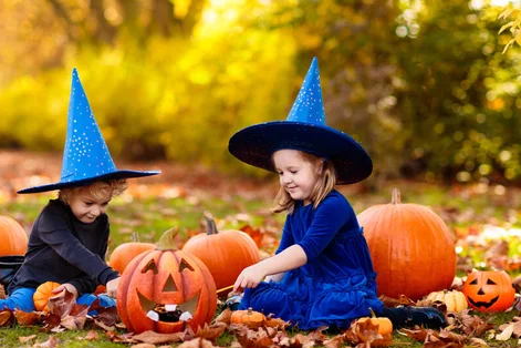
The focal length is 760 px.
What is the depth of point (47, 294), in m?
4.652
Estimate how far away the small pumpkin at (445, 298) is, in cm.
475.4
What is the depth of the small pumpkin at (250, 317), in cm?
424.6
